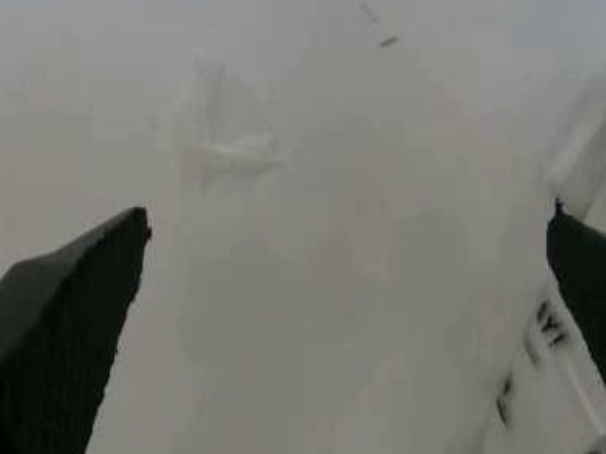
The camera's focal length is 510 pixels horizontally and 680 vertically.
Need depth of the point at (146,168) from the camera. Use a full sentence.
The point at (146,168) has a depth from the camera of 14.4 inches.
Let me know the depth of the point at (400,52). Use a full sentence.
The camera is separated from the point at (400,52) by 13.8 inches.
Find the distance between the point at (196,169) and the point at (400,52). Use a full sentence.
Measured point to point, the point at (196,169) and the point at (400,52) are 6.2 inches apart.
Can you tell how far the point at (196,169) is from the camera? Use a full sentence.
From the viewpoint of this photo, the point at (196,169) is 14.5 inches away.
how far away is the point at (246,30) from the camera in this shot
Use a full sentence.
Seen from the camera, the point at (246,30) lies at a depth of 13.3 inches.
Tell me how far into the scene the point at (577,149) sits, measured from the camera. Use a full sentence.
Measured from the camera, the point at (577,149) is 14.9 inches away.
